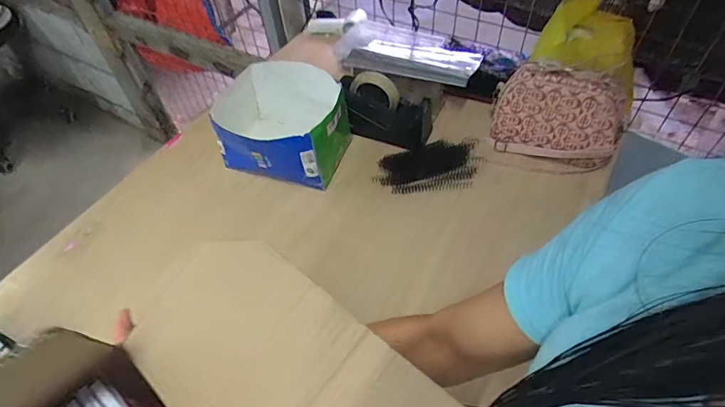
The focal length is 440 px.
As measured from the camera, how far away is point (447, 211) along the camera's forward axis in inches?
35.36

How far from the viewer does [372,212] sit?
0.878m

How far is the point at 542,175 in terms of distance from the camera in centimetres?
89.8

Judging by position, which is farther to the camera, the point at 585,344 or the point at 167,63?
the point at 167,63

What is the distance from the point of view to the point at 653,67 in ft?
3.232

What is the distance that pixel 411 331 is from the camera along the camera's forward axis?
415mm

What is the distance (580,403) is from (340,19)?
1240 mm

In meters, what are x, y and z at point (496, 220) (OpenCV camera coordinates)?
(0.277, 0.036, 0.910)

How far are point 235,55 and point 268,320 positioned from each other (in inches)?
57.46

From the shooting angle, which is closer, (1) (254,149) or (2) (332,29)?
(1) (254,149)

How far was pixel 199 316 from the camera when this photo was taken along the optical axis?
0.364 metres

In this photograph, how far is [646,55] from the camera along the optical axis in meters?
0.968

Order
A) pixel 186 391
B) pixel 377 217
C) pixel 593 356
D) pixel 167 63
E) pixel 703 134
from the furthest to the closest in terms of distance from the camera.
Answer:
pixel 167 63 → pixel 703 134 → pixel 377 217 → pixel 186 391 → pixel 593 356

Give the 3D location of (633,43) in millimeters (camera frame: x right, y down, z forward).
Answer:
(601, -356, 979)

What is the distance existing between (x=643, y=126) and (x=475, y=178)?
1.687 feet

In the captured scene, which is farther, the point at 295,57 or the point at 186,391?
the point at 295,57

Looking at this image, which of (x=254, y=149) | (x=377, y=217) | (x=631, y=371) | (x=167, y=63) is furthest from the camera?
(x=167, y=63)

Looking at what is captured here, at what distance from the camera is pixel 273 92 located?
0.951 m

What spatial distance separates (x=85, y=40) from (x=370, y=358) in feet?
8.186

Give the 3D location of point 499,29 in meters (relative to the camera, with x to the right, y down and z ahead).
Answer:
(0.381, -0.484, 1.227)

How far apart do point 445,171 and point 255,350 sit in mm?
640

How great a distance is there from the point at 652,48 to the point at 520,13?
1.010ft

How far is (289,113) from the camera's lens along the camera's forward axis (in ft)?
3.276
